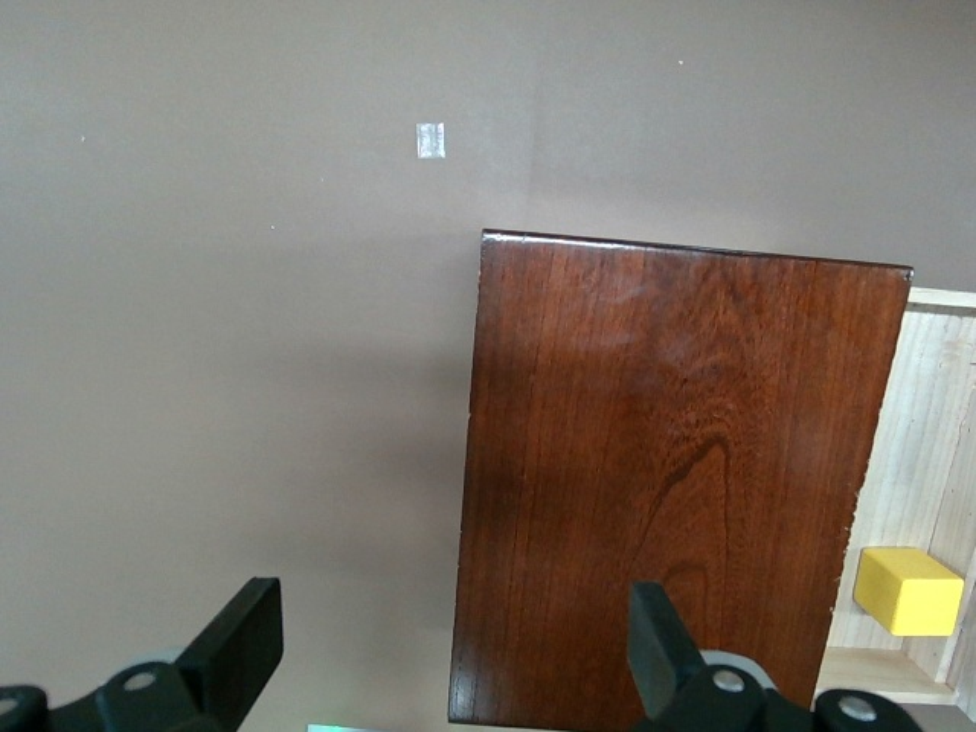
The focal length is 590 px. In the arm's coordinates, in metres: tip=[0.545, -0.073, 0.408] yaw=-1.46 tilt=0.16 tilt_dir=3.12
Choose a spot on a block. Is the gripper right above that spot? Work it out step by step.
Block: pixel (909, 593)
Where the gripper would land: (483, 391)
Error right in the picture ≈ 0.319 m
Error up in the picture ≈ -0.177 m
Picture right, in the arm's axes = (cos(yaw), sin(yaw)) = (cos(-1.46), sin(-1.46)) = (0.111, -0.994)
Picture up, in the arm's axes = (-sin(yaw), cos(yaw)) = (0.994, 0.111)
Move = error right * picture right + error up * picture up = 0.319 * (0.111, -0.994) + (-0.177) * (0.994, 0.111) = (-0.141, -0.337) m
Target = tip + move = (0.545, -0.073) + (-0.141, -0.337) = (0.404, -0.410) m
Length of the move = sqrt((-0.141)^2 + (-0.337)^2) = 0.365 m
Lined up (within 0.02 m)? 0.365 >= 0.02, so no
